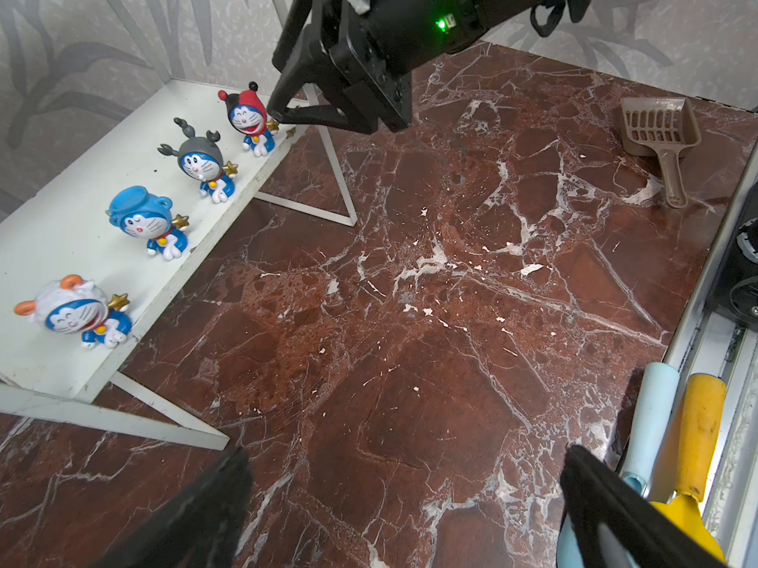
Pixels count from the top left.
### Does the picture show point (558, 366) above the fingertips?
yes

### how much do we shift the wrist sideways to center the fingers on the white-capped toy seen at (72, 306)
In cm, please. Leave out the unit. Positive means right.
-18.3

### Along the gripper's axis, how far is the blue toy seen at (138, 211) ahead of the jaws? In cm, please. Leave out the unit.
14.1

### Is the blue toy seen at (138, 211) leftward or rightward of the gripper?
left

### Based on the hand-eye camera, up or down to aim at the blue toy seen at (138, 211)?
up

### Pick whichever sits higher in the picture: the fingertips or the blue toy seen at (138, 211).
the blue toy seen at (138, 211)

